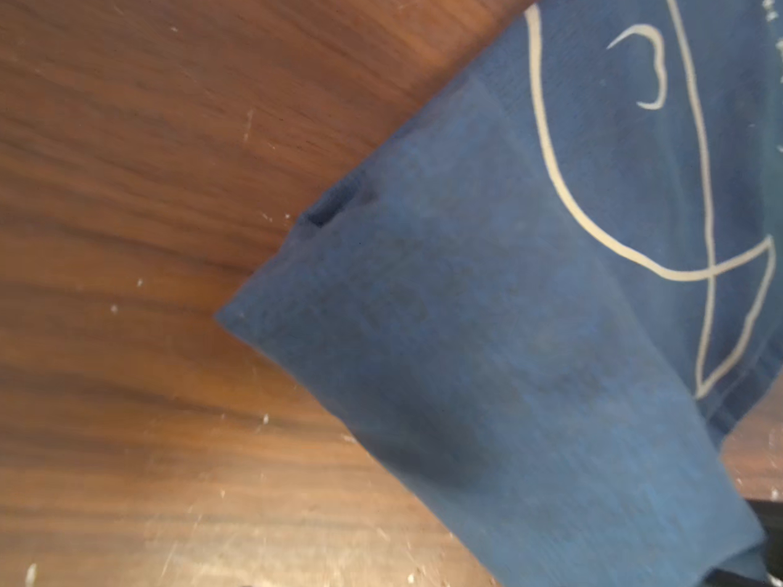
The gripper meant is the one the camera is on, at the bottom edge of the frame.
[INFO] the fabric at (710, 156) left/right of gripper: right
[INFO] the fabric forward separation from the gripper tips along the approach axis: 167 millimeters
